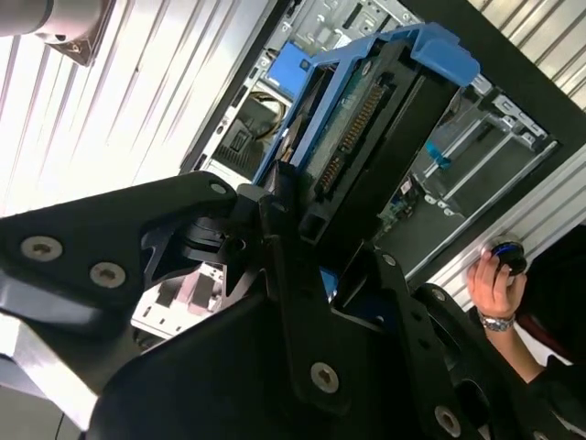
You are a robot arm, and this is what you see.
(1) How far back from the lens is pixel (x=574, y=76)? Use millimeters. No need to be exact.
Solution: 529 mm
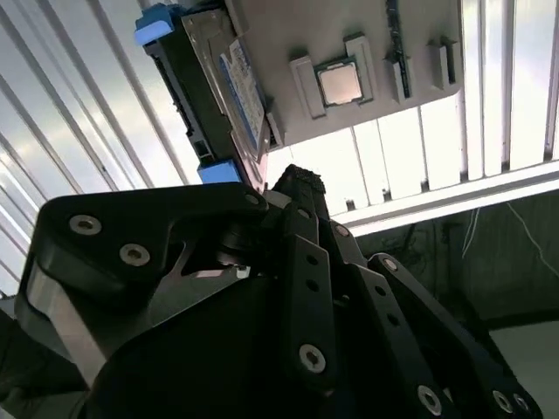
(2) How far back from the lens is pixel (x=97, y=236)? Use millimeters. No need to be exact.
Solution: 72 mm
